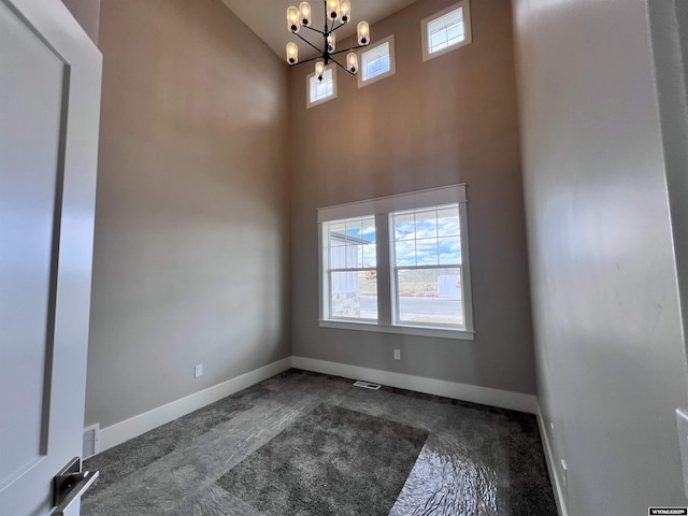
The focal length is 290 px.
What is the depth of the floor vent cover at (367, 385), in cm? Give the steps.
Edge pixels: (353, 382), (380, 387)
True size ≈ 33.7 cm
Apparent size = sqrt((380 - 353)^2 + (387 - 382)^2) = 27 px
Distance = focal length * true size / apparent size = 290 * 33.7 / 27 = 362.0 cm
